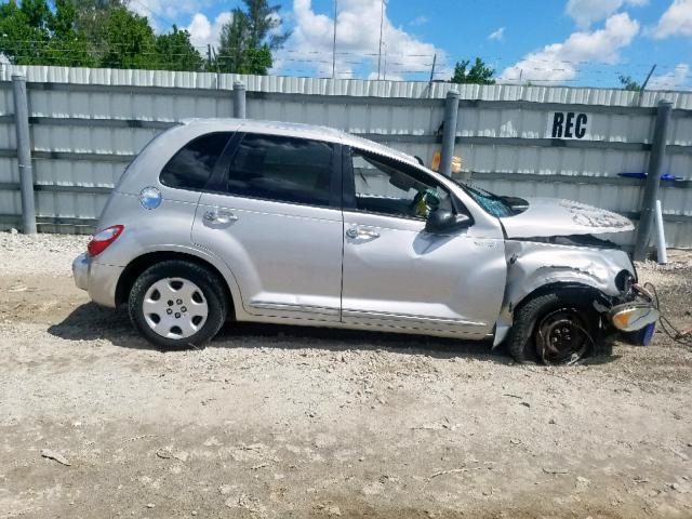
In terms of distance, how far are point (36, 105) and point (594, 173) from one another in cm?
833

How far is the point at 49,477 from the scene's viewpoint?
3084mm

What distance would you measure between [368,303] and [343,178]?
981mm

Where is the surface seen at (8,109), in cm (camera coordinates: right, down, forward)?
(-503, -223, 882)

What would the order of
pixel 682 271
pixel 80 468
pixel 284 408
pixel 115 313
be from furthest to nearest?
pixel 682 271 → pixel 115 313 → pixel 284 408 → pixel 80 468

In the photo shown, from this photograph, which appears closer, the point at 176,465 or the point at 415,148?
the point at 176,465

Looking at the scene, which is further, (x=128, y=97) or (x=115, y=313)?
(x=128, y=97)

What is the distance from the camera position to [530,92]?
8594mm

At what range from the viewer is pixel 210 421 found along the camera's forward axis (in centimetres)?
367

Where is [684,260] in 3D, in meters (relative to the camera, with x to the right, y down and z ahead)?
(4.97, 0.01, 8.70)

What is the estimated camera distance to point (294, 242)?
14.7ft

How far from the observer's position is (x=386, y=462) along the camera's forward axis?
3328mm

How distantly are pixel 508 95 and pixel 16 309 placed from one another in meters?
6.85

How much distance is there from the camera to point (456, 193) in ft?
15.1

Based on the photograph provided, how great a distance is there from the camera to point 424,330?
461cm

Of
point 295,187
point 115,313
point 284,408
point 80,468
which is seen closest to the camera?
point 80,468

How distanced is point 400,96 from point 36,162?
18.3ft

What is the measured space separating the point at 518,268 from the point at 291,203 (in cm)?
180

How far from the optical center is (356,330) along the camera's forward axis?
5.26m

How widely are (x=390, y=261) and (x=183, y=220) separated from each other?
5.28ft

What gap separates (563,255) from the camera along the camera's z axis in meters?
4.56

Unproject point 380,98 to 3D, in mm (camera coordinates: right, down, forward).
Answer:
(494, -2330, 8602)

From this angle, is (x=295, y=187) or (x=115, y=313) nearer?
(x=295, y=187)
